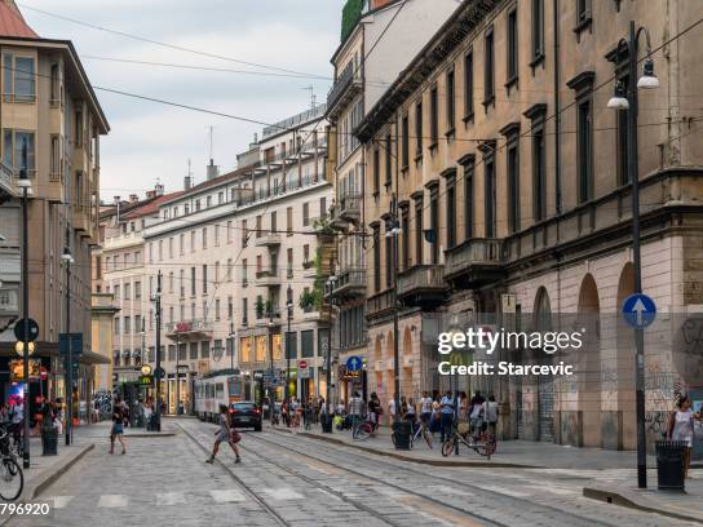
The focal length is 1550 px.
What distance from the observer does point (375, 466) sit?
3619 centimetres

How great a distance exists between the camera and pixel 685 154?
35281mm

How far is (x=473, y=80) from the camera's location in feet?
180

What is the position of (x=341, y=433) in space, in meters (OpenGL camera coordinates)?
(-0.41, -7.23, -66.06)

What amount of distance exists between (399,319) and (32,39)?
20.3m

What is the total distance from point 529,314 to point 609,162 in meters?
8.49

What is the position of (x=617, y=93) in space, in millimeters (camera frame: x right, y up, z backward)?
(5313, 3400, -31078)

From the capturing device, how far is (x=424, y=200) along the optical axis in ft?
208

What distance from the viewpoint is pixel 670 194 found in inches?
1389

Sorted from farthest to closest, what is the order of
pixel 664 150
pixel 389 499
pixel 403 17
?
pixel 403 17
pixel 664 150
pixel 389 499

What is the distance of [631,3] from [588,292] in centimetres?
820

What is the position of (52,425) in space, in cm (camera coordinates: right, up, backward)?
(-864, -468, -4484)

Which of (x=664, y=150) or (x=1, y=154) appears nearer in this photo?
(x=664, y=150)

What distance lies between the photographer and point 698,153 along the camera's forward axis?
35.3 m

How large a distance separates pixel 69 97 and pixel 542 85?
3660 cm

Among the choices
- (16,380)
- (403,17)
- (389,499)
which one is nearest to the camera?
(389,499)

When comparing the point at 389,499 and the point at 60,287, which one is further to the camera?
the point at 60,287

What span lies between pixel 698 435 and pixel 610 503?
9.78 meters

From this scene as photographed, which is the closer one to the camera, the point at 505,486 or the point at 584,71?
the point at 505,486

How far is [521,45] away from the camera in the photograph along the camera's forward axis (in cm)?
4834

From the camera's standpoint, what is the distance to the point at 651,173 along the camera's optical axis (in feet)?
119

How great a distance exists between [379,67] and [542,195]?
3372 centimetres

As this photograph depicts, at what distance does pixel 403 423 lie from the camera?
44.4 metres
